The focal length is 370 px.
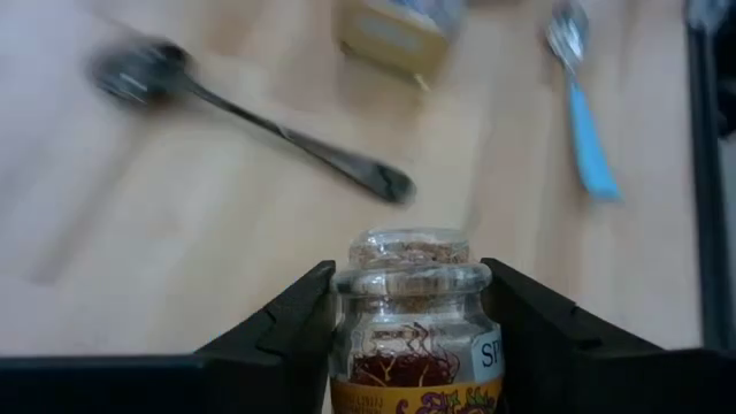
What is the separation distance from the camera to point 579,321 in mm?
69

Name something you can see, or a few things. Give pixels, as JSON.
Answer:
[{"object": "small glass spice jar", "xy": [408, 328]}]

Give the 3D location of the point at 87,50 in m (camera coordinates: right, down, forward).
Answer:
(-0.168, -0.095, 0.218)

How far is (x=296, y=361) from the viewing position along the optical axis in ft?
0.213

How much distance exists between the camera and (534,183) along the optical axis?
22.0 cm

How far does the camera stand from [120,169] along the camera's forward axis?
7.60 inches

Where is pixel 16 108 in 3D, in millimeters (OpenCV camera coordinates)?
(-191, -55, 199)

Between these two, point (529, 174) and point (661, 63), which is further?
point (661, 63)

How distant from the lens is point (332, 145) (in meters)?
0.213

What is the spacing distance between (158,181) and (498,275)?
0.583 ft

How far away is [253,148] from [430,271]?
0.522ft

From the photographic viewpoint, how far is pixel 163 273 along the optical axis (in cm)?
17.7

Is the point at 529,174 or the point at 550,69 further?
the point at 550,69

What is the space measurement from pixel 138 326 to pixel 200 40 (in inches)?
6.71

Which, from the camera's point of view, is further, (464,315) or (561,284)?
(561,284)

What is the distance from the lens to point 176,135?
0.204 metres

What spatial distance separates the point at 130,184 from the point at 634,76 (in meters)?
0.332

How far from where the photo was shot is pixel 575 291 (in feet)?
0.647
